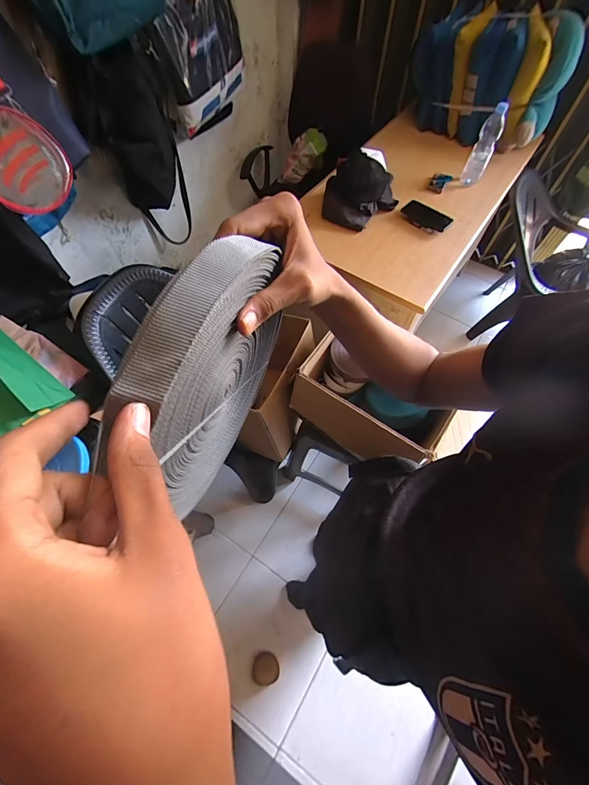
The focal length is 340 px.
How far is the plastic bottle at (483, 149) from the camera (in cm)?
122.0
